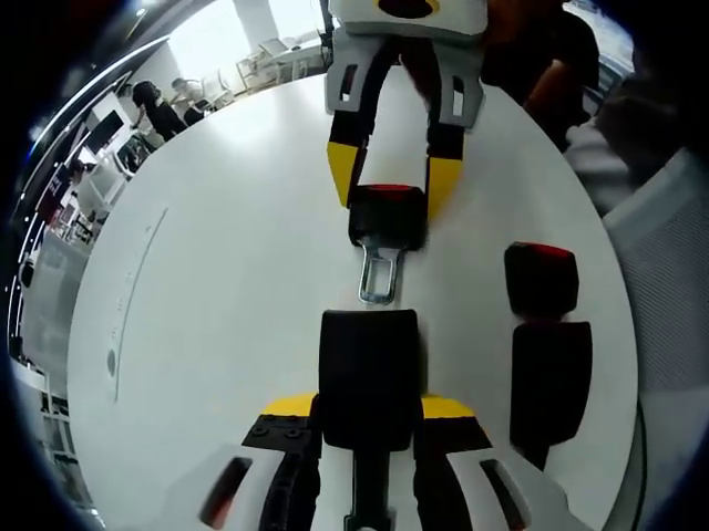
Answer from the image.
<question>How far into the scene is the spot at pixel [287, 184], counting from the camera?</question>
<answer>The spot at pixel [287, 184] sits about 20.9 centimetres away.</answer>
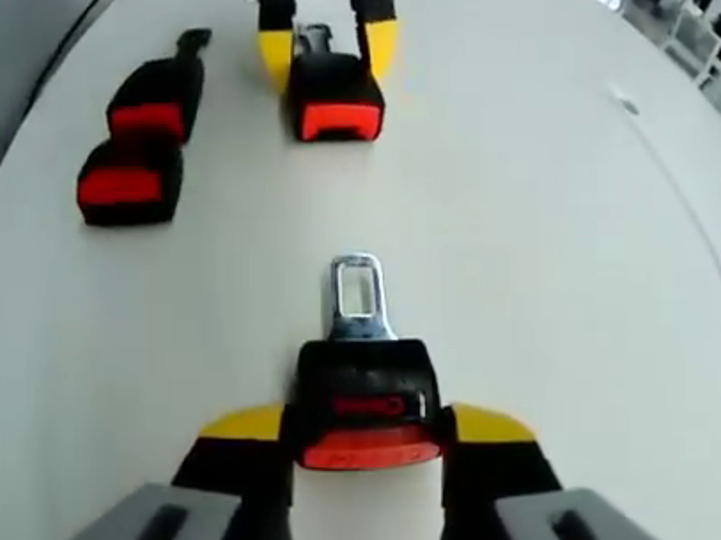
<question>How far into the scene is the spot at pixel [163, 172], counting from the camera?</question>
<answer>The spot at pixel [163, 172] sits about 15.1 centimetres away.</answer>
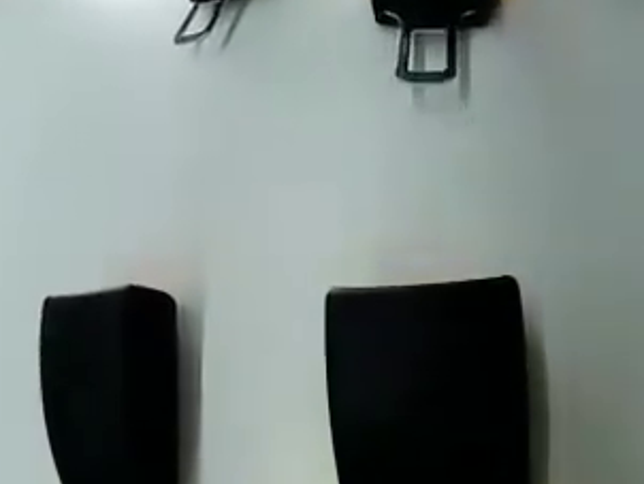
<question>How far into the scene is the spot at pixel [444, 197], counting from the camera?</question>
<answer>The spot at pixel [444, 197] sits about 14.4 centimetres away.</answer>
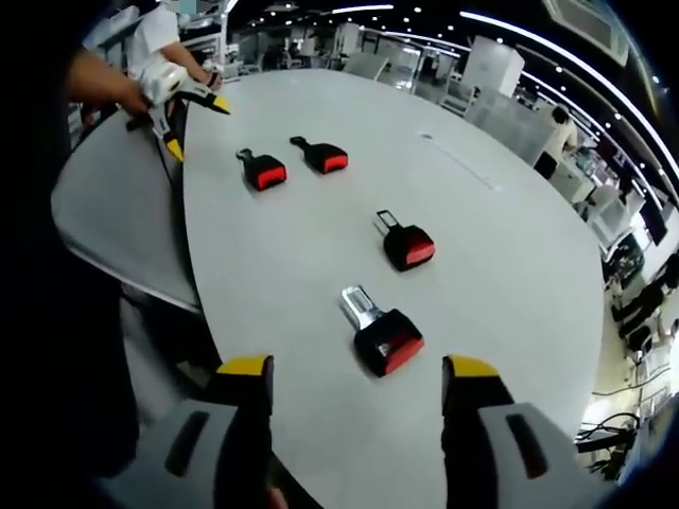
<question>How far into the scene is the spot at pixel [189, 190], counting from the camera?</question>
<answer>The spot at pixel [189, 190] sits about 29.2 centimetres away.</answer>
